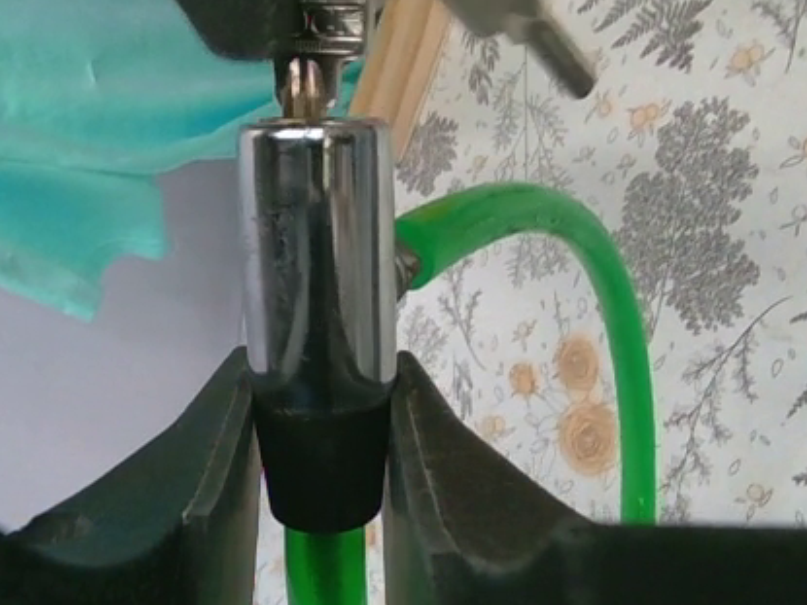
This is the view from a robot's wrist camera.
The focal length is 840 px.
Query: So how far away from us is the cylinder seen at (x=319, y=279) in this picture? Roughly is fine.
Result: 4 inches
